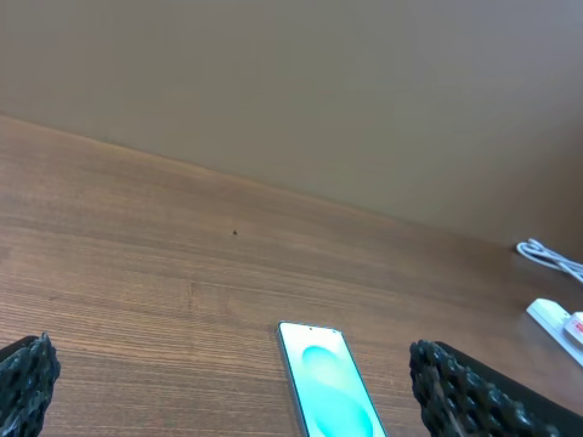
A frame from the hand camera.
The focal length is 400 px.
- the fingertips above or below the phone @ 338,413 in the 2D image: Above
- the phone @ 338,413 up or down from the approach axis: Down
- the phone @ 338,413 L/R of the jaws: Right
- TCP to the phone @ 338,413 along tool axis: 13.6 centimetres
